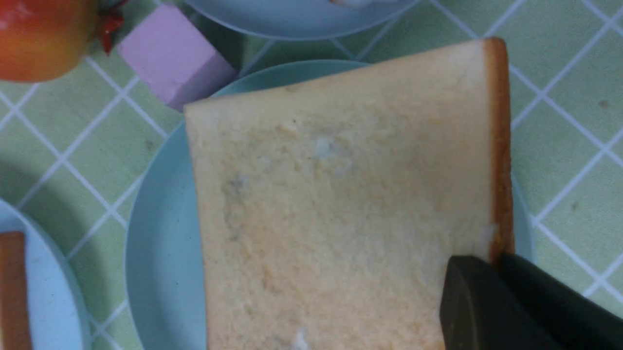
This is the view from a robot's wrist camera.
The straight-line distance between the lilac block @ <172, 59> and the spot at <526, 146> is 18 centimeters.
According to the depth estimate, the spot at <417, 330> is 11 centimeters from the camera.
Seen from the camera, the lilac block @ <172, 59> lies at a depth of 20 centimeters.
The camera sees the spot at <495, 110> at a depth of 10 centimeters.
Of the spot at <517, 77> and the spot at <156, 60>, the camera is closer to the spot at <156, 60>.
